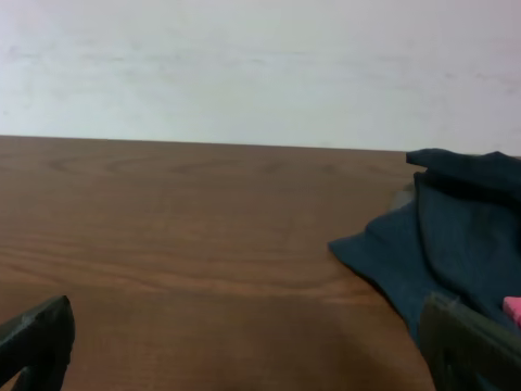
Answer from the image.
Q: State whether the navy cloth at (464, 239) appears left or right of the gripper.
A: Confirmed: right.
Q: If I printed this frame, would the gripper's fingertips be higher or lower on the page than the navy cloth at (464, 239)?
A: The gripper's fingertips are lower in the frame.
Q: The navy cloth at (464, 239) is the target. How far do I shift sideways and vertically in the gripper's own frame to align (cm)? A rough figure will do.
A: It's 20 centimetres to the right and 10 centimetres down.
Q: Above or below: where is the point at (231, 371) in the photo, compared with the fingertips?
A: The point at (231, 371) appears below the fingertips in the photo.
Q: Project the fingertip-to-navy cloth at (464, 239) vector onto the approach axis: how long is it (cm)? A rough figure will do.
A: Estimated 21 centimetres.
